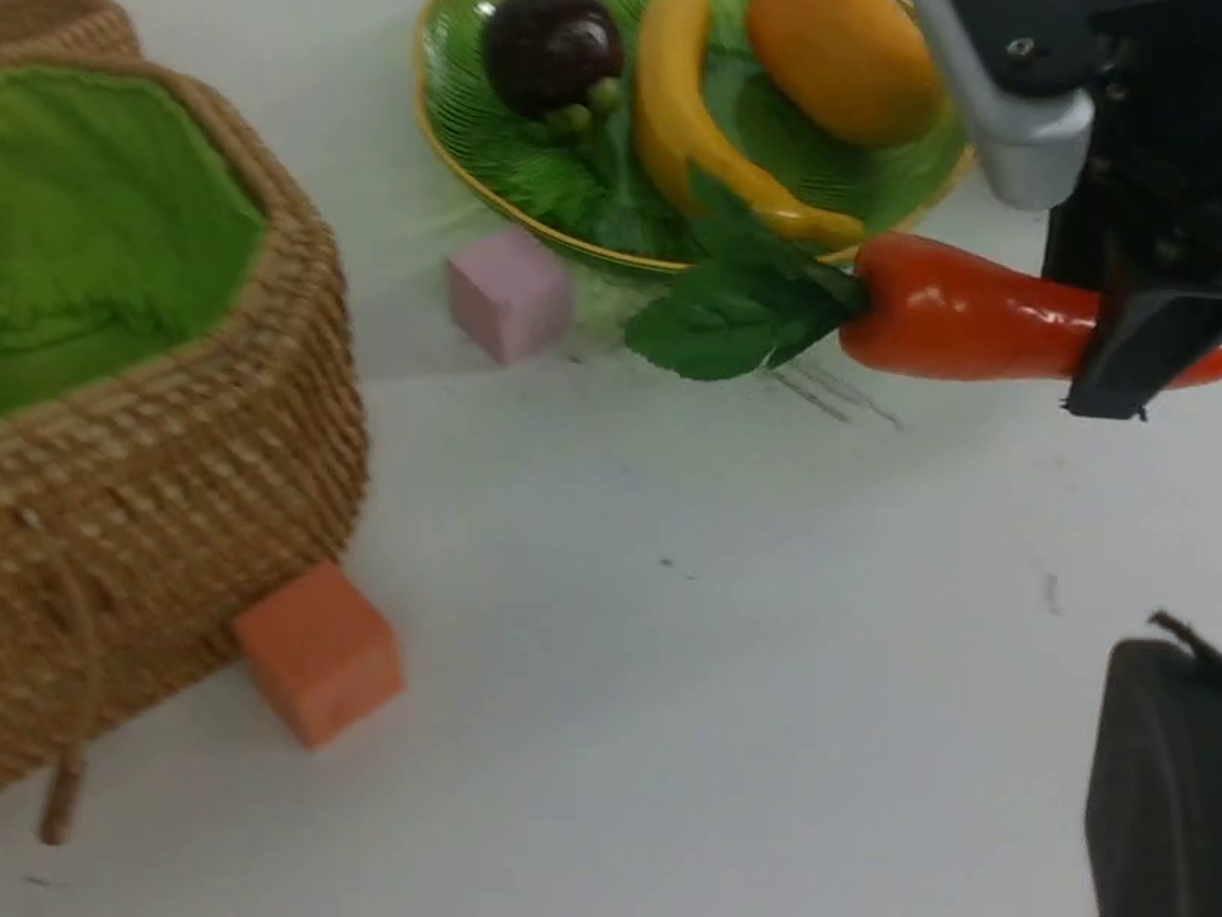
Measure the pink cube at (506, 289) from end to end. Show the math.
True size ≈ 4.8 cm
Opposite edges: (482, 239), (537, 351)
Size in pixels = √((537 - 482)² + (351 - 239)²) = 125 px
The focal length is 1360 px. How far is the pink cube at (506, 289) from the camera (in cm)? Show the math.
Depth = focal length × true size / size in pixels = 1360 × 4.8 / 125 = 52.2 cm
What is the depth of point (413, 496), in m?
0.49
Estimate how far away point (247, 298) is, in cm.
37.2
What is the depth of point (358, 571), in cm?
46.3
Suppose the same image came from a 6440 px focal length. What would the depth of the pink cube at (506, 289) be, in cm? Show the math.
Depth = focal length × true size / size in pixels = 6440 × 4.8 / 125 = 247.3 cm
